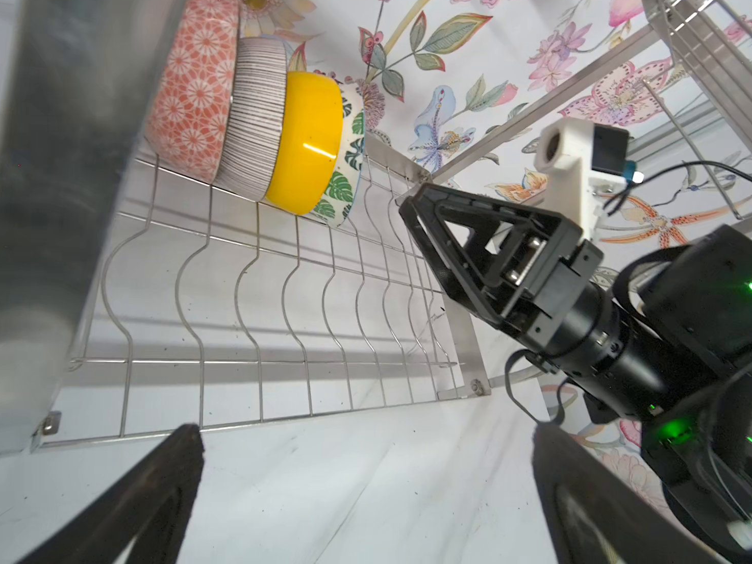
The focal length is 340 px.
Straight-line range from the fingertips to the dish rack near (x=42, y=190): 93 mm.
